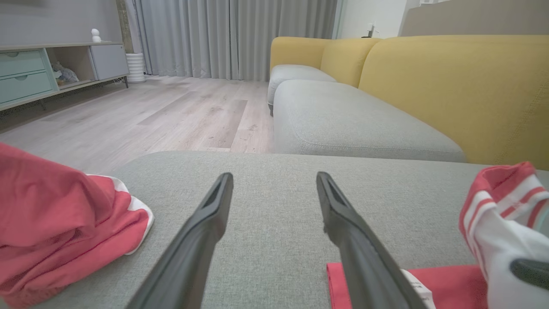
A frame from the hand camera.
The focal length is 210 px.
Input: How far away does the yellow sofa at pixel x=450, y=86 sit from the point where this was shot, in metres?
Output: The yellow sofa at pixel x=450, y=86 sits about 0.752 m away.
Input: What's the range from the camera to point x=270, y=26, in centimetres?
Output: Roughly 321.3 cm.
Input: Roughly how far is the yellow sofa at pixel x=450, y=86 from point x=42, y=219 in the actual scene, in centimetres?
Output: 107.9 cm
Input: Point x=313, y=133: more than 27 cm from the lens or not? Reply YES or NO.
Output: YES
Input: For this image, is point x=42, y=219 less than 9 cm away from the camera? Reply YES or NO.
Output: NO
